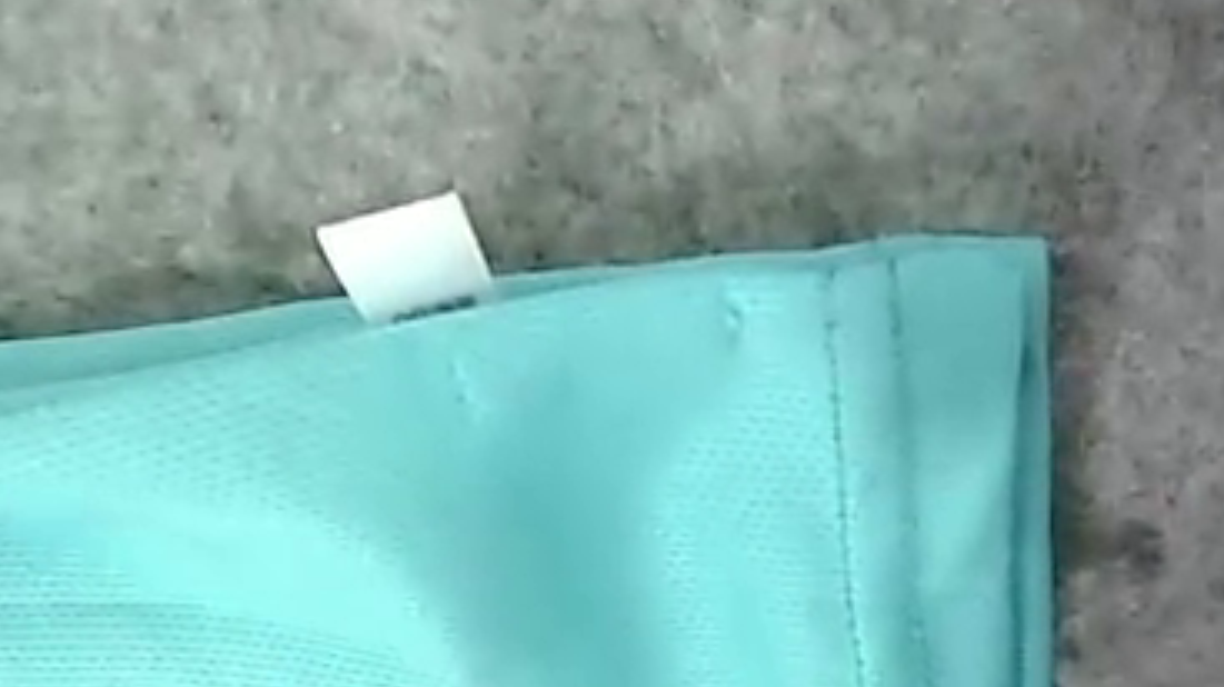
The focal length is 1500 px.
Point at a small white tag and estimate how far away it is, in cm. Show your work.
Position in the image: (401, 245)
Opposite edges: (338, 280), (480, 241)
Size in the image = √((480 − 338)² + (280 − 241)²) = 147 px
Physical size ≈ 1.6 cm
Distance from the camera = focal length × physical size / size in the image = 1500 × 1.6 / 147 = 16.3 cm
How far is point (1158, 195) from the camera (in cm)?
16.4
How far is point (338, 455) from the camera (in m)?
0.17
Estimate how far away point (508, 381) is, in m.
0.17
